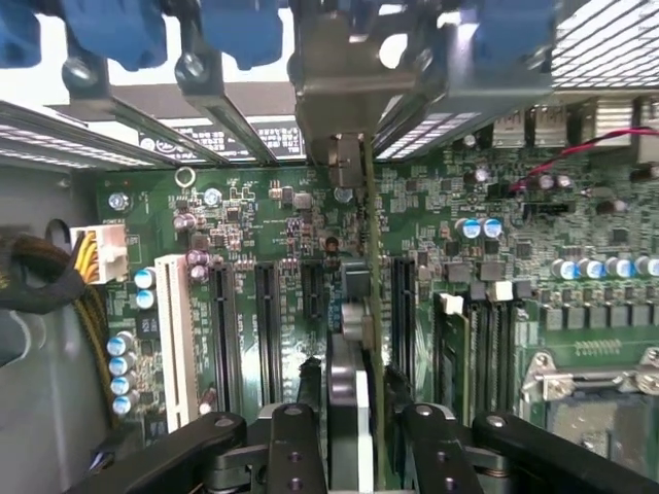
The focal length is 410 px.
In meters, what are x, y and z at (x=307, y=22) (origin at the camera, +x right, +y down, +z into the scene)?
(-0.004, -0.039, 0.069)

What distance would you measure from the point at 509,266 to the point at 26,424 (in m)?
0.204

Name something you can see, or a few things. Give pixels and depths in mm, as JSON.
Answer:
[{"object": "green motherboard", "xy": [256, 225], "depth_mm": 182}, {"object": "gpu", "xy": [348, 401], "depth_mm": 109}]

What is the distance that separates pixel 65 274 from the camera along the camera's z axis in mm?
141

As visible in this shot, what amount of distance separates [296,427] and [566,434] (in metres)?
0.165

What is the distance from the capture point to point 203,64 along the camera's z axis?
0.071m

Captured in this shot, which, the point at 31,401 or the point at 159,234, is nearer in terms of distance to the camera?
the point at 31,401

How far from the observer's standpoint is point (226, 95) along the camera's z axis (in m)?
0.076

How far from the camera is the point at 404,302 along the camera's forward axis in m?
0.178

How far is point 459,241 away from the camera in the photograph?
0.186m

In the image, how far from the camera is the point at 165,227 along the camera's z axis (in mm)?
181

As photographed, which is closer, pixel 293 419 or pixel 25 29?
pixel 25 29

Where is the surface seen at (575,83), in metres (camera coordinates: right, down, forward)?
(0.085, -0.058, 0.138)

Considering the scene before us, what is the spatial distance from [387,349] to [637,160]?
0.128m

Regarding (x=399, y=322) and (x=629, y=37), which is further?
(x=399, y=322)

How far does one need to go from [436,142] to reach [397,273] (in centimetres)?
6.5

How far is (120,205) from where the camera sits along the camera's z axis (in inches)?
6.99

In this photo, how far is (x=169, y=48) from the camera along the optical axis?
2.65 inches
